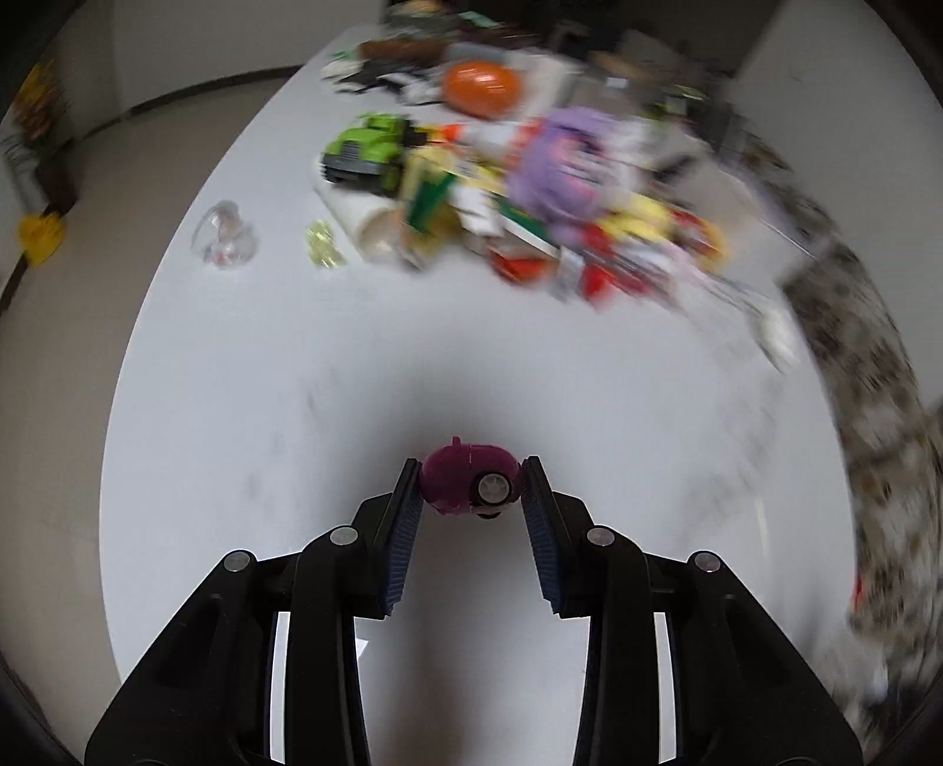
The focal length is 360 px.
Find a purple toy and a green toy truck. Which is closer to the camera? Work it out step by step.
Purple toy: pixel (463, 477), depth ~ 11.0 cm
Green toy truck: pixel (365, 158), depth ~ 19.1 cm
Comparison: 11.0 < 19.1
Closer: purple toy
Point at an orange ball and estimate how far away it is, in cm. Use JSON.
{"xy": [479, 89], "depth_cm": 34.1}
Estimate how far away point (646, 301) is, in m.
0.295
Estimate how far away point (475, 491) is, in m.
0.107
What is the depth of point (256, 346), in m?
0.193
